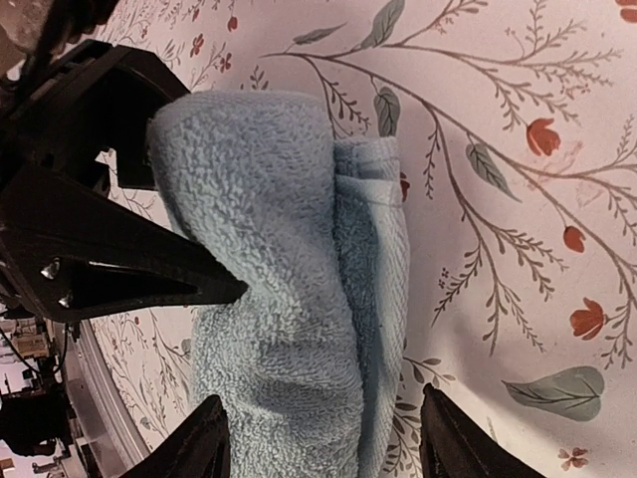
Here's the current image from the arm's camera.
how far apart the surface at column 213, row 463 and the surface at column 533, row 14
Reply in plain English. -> Approximately 16.9 centimeters.
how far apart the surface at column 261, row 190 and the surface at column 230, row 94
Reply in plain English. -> Approximately 3.1 centimeters.
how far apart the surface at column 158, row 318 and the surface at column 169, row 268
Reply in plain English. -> Approximately 17.3 centimeters.
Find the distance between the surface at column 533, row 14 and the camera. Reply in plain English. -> Looks like 7.8 centimeters.
